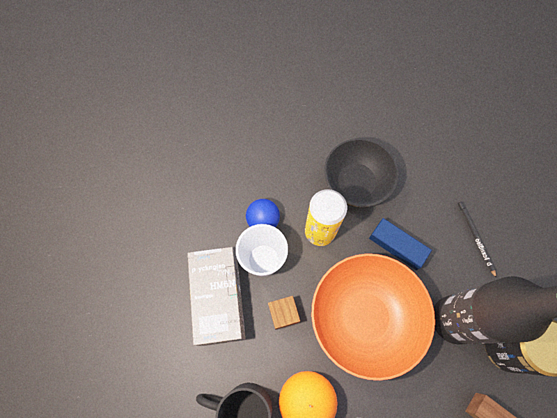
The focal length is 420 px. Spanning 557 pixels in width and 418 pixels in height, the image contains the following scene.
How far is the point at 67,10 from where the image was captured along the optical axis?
34.46 inches

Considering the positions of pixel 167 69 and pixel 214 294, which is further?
pixel 167 69

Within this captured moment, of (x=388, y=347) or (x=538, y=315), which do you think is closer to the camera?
(x=538, y=315)

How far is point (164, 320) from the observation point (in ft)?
2.210

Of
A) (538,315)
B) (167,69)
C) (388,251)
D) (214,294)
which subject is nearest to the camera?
(538,315)

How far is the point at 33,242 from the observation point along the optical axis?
2.349ft

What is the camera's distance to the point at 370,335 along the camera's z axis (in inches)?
26.01

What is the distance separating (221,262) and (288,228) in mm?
147

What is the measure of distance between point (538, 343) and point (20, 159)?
2.897ft

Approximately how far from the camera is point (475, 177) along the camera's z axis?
2.460 ft

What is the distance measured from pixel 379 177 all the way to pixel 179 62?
453mm

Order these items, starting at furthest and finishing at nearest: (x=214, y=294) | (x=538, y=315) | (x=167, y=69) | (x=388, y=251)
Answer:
(x=167, y=69) → (x=388, y=251) → (x=214, y=294) → (x=538, y=315)

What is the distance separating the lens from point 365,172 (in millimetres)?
750

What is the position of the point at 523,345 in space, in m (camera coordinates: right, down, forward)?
(0.324, 0.180, 0.556)

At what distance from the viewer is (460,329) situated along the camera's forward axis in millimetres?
578

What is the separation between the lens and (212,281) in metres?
0.619

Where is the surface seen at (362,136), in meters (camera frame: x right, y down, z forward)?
(0.155, -0.135, 0.778)

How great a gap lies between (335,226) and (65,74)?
24.36 inches

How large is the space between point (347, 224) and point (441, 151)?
227 mm

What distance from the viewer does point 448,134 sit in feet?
2.553

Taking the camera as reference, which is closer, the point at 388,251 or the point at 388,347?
the point at 388,347

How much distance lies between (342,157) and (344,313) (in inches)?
10.58

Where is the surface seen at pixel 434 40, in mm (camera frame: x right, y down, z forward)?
(314, -339, 846)
